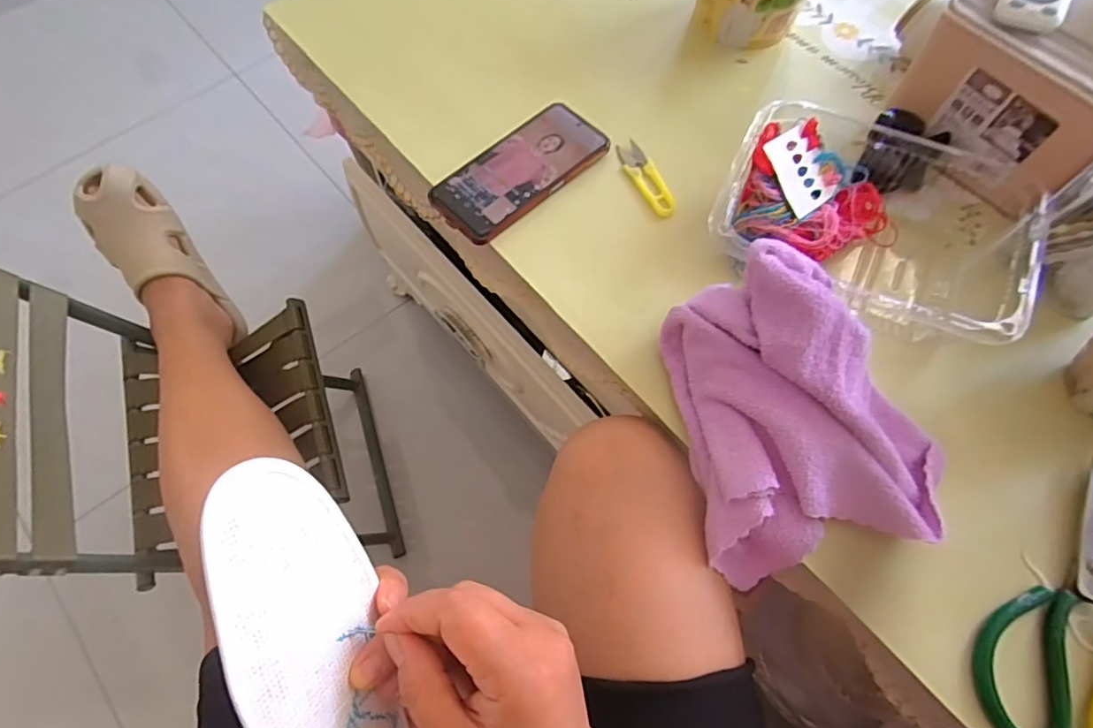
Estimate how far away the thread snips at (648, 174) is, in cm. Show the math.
Opposite edges: (618, 144), (671, 217)
Actual size ≈ 8.3 cm
Size in pixels = √((671 - 618)² + (217 - 144)²) = 90 px
Focal length ≈ 540 px
Depth = focal length · actual size / size in pixels = 540 · 8.3 / 90 = 49.8 cm
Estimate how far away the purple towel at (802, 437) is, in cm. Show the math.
Opposite edges: (746, 252), (820, 540)
Actual size ≈ 21.4 cm
Size in pixels = √((820 - 746)² + (540 - 252)²) = 297 px
Depth = focal length · actual size / size in pixels = 540 · 21.4 / 297 = 38.9 cm
